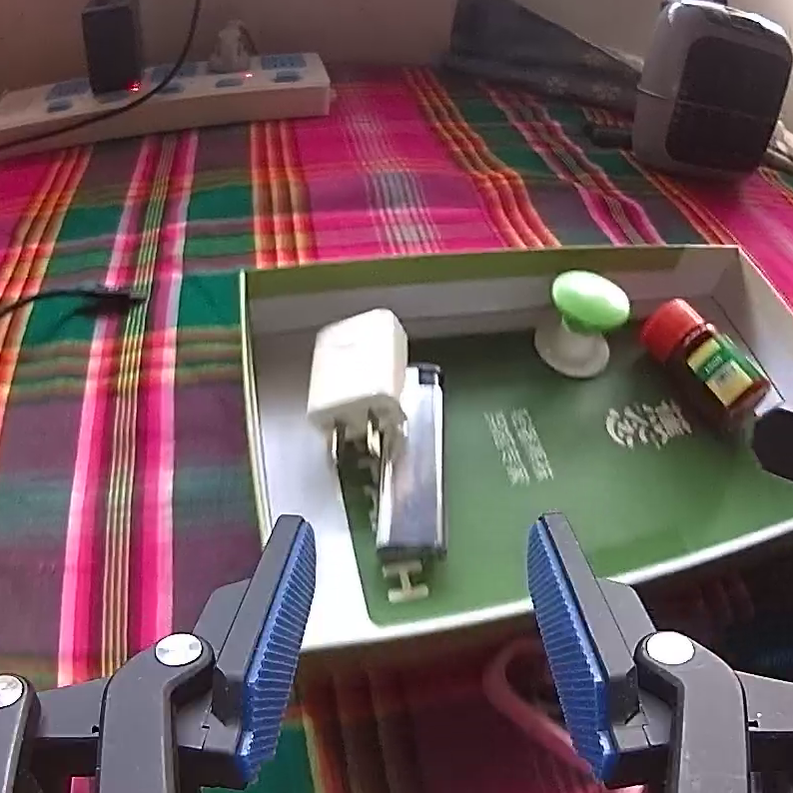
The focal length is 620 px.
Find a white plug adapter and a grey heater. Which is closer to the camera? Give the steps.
White plug adapter: pixel (357, 364), depth ≈ 21.2 cm
Grey heater: pixel (714, 89), depth ≈ 36.1 cm
Depths: 21.2 < 36.1
Closer to the camera: white plug adapter
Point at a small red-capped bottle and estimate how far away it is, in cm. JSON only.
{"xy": [704, 369], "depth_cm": 23.4}
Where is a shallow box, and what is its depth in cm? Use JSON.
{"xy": [479, 279], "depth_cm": 25.9}
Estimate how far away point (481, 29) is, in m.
0.478
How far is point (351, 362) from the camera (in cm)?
21.4
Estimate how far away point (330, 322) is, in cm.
25.5
